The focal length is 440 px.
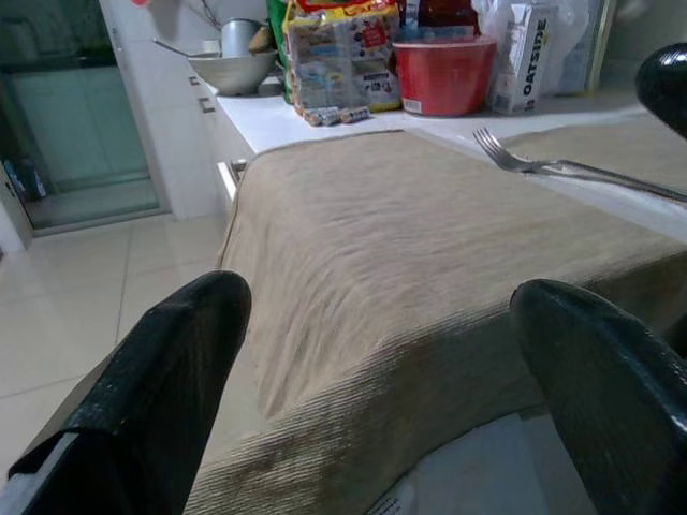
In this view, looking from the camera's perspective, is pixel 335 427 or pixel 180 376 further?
pixel 335 427

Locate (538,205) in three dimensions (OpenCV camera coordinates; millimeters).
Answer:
(128, -34, 288)

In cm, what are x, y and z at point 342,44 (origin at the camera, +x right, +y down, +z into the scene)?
(-0.5, -26.2, 53.3)

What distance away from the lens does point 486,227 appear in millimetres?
261

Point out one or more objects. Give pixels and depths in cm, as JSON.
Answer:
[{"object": "metal bowl", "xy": [231, 70], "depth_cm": 72.0}]

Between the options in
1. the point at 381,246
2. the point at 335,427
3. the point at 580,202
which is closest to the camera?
the point at 335,427

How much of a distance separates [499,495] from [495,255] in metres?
0.144

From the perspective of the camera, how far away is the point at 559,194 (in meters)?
0.305

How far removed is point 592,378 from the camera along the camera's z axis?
0.241 ft

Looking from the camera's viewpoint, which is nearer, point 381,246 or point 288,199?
point 381,246

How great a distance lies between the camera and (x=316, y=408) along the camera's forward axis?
176mm

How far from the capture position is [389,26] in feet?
1.756

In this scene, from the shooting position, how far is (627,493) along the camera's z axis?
0.213 ft

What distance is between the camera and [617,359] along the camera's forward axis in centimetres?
6.7

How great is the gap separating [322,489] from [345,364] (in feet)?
0.173

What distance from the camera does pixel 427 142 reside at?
437 mm

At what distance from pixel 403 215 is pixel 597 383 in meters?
0.218

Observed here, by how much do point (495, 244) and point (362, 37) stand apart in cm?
39.7
